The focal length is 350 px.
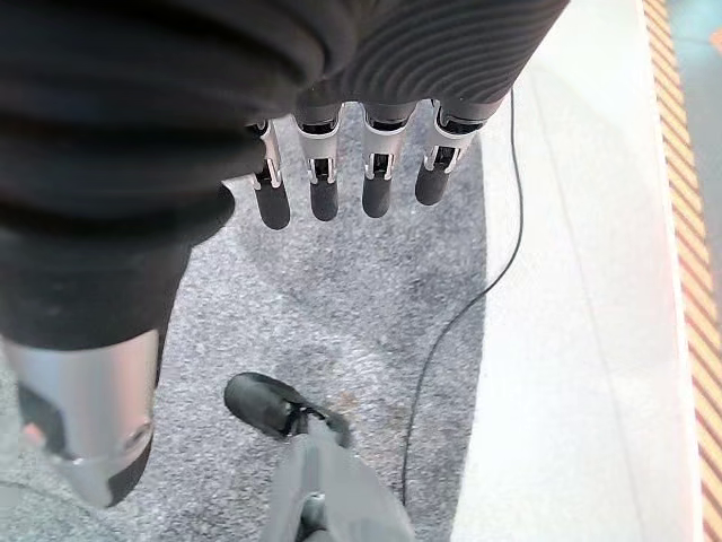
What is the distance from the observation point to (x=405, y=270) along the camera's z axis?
64.2cm

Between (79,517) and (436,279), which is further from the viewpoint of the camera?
(436,279)

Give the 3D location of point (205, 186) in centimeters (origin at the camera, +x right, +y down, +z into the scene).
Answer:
(-2.4, -1.8, 6.0)

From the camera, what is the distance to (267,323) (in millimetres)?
577

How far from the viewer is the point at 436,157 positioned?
0.516 ft

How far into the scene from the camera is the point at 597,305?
698 millimetres

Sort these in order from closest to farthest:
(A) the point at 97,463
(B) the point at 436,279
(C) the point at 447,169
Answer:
(A) the point at 97,463 < (C) the point at 447,169 < (B) the point at 436,279

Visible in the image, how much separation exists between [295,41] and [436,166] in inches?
4.62

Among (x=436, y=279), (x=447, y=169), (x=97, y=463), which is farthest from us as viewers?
(x=436, y=279)

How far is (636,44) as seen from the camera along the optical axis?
932 mm

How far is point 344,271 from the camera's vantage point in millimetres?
622

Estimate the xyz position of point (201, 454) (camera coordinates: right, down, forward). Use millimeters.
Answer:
(-207, 236, 517)

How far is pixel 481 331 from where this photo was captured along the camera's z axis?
644mm

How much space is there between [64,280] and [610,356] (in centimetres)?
83.7

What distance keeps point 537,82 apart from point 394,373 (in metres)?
0.760

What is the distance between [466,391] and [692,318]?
51.8 centimetres

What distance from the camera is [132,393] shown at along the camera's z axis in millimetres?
61

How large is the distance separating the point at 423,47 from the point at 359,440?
1.828 ft

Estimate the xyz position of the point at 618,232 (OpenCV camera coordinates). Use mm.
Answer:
(574, -124, 751)

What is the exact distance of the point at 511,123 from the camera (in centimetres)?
78.2

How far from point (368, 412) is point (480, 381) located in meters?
0.206

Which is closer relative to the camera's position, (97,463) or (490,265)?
(97,463)
